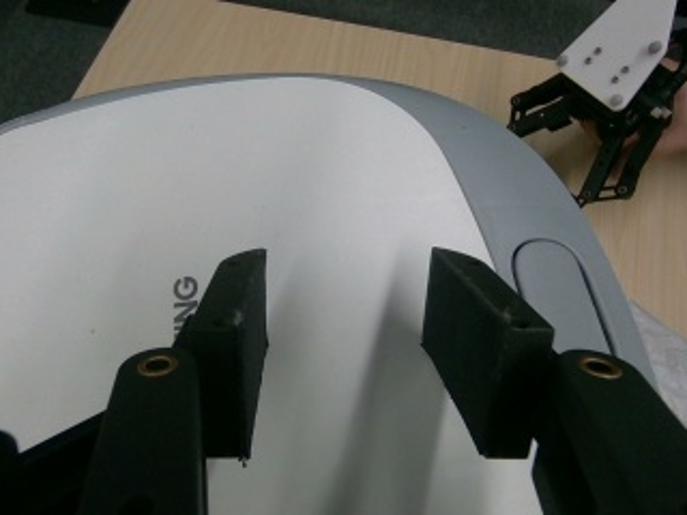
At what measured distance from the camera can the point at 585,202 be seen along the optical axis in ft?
1.198

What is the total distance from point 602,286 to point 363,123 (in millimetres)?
82

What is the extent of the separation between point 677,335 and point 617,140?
0.255 metres

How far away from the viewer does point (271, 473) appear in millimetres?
105

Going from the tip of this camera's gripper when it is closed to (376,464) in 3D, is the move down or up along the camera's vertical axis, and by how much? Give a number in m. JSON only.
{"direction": "down", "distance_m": 0.040}

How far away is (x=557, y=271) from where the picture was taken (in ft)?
0.427

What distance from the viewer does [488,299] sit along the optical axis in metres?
0.080

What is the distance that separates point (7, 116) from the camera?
1268mm

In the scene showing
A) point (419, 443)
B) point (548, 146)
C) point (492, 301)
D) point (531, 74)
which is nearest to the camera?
point (492, 301)

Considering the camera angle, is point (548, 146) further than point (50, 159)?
Yes

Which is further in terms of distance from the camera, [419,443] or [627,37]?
[627,37]

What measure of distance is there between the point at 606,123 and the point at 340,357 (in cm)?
32.8

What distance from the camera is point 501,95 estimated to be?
478 mm

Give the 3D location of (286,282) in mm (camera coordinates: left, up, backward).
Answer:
(15, -7, -123)

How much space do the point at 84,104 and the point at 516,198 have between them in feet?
0.454

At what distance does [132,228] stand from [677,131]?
39.3 centimetres

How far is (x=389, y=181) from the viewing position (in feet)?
0.449

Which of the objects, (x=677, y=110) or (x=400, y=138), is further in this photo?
(x=677, y=110)

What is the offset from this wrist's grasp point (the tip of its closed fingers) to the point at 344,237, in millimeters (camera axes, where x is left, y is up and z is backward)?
(1, 13, -15)

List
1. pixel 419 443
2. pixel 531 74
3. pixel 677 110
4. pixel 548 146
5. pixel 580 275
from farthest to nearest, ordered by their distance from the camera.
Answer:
pixel 531 74, pixel 548 146, pixel 677 110, pixel 580 275, pixel 419 443

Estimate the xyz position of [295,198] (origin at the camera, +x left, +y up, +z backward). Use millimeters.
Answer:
(14, 17, -133)

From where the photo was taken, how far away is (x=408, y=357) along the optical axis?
0.336 ft

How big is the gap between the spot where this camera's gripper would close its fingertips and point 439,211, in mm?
39

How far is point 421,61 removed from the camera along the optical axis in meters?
0.492

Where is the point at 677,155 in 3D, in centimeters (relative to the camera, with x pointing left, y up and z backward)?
(-30.9, 9.5, -45.5)

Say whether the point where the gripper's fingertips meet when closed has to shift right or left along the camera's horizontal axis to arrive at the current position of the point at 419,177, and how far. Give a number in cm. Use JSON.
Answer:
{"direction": "right", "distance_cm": 2.1}
